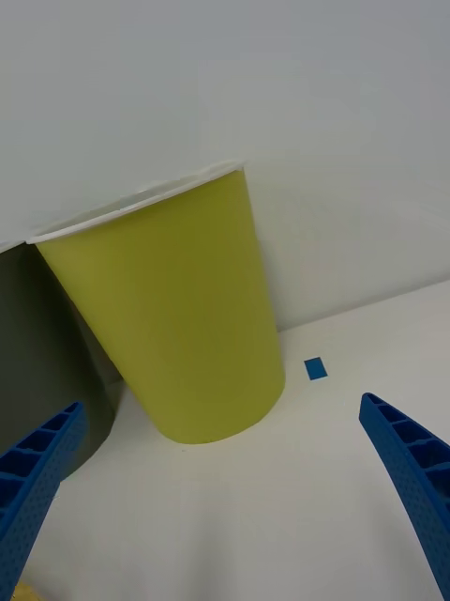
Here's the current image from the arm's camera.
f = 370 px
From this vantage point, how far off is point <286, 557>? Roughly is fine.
0.24 m
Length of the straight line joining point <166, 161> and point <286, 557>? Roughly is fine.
0.38 m
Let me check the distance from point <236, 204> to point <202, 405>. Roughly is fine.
0.18 m
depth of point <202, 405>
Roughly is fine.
0.33 m
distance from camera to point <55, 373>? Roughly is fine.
0.35 m
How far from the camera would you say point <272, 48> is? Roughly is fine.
0.37 m
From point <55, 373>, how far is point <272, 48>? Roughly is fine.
0.39 m
